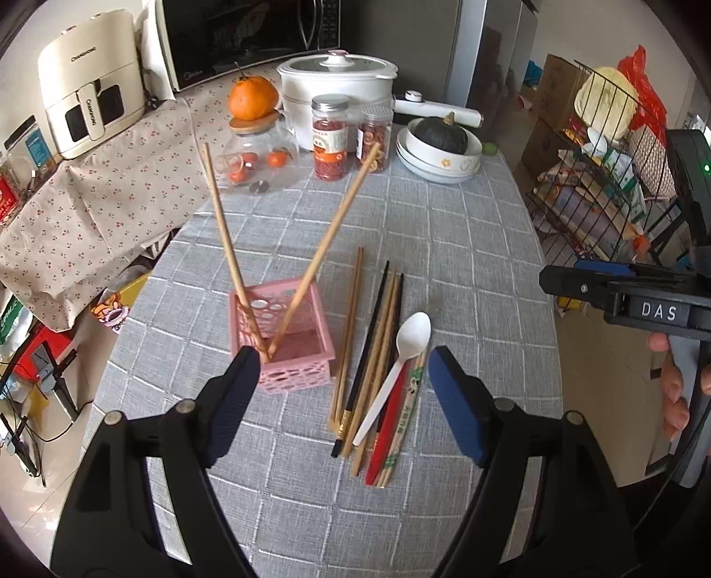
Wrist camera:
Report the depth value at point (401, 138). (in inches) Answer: I'd estimate 18.5 in.
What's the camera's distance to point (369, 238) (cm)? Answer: It's about 38.4 cm away.
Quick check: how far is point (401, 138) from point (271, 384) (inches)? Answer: About 18.6 in apart.
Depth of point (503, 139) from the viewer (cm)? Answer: It's about 116.3 cm away.
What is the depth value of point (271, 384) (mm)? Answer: Point (271, 384) sits about 228 mm away.
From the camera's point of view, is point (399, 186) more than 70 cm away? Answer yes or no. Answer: No.
